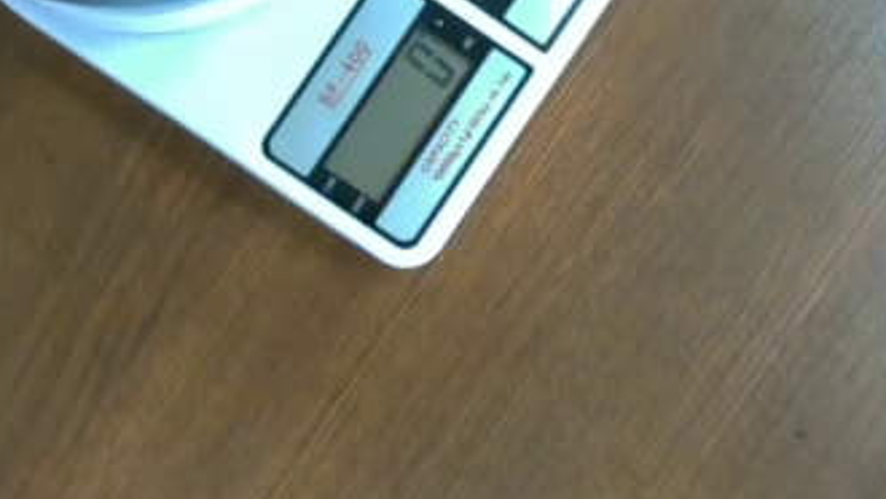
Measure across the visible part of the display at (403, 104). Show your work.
True span ≈ 5.1 cm
Opposite edges: (351, 184), (445, 43)
Span in pixels = √((445 − 351)² + (184 − 43)²) = 169 px
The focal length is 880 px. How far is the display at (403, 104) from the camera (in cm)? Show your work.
Distance = focal length × true span / span in pixels = 880 × 5.1 / 169 = 26.6 cm
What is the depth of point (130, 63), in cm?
26.5
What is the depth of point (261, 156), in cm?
26.4
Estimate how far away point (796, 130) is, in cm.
27.4
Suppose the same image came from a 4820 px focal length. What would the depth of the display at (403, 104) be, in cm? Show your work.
Distance = focal length × true span / span in pixels = 4820 × 5.1 / 169 = 145.5 cm
